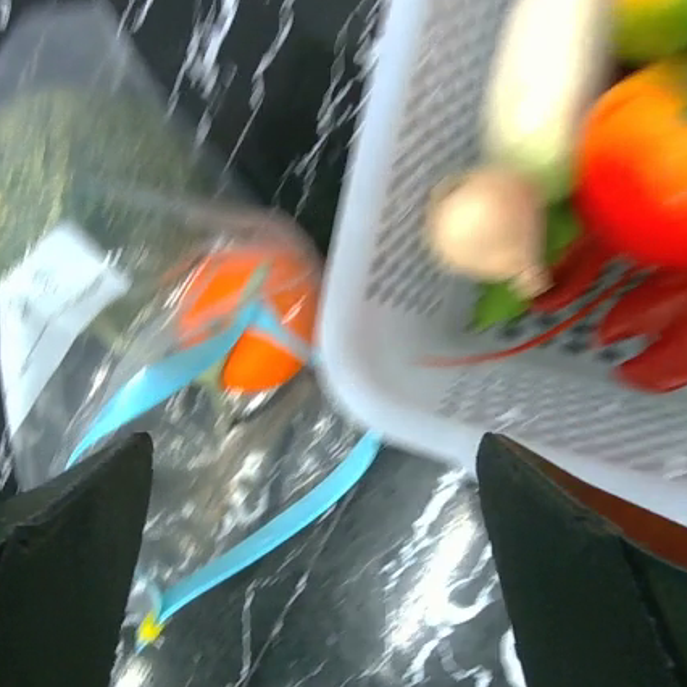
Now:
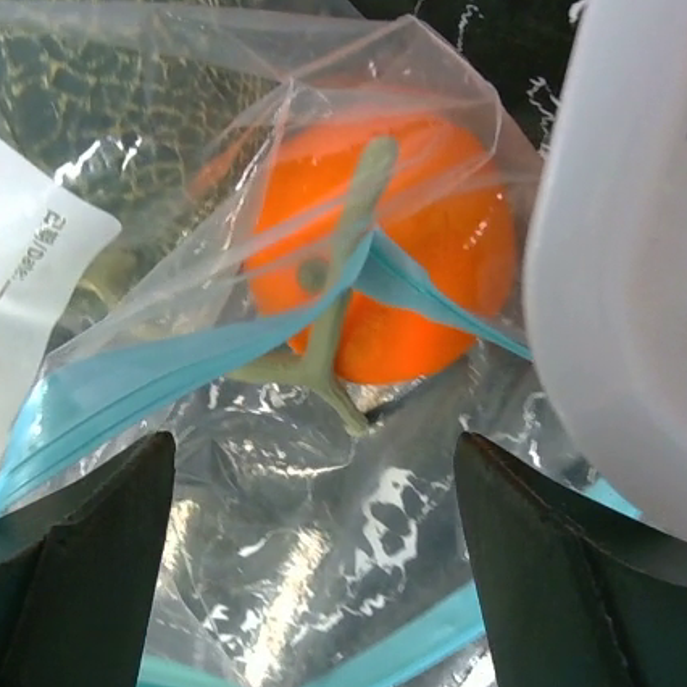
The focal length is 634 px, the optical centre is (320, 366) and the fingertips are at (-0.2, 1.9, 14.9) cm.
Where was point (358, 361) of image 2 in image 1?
[235, 378]
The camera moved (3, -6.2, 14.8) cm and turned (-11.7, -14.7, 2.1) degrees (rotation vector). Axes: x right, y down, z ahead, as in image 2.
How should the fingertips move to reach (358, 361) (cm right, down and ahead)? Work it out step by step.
Same point in image 1: (235, 378)
Lens distortion: small
Corrected for the turn = (235, 378) rotated by (11.7, 14.7, -2.1) degrees = (397, 247)
Parallax in y = 247 − 361 = -114 px
Pixels from centre = 247 − 366 = -119 px
Depth = (focal length × move down − pixels from centre × move ahead) / parallax = (634 × (-6.2) − (-119) × 14.8) / (-114) = (-3930.8 − (-1761.2)) / (-114) = -2169.6 / (-114) = 19.0 cm
Right of the camera = (x − centre x) × depth / focal length = (358 − 320) × 19.0 / 634 = 1.1 cm
Down from the camera = (y − centre y) × depth / focal length = (361 − 366) × 19.0 / 634 = -0.1 cm
From the fingertips = (right, down, depth) − fingertips = (1.1, -0.1, 19.0) − (-0.2, 1.9, 14.9) = (1.3, -2.0, 4.1) cm
Is that point where the fingertips would close? no
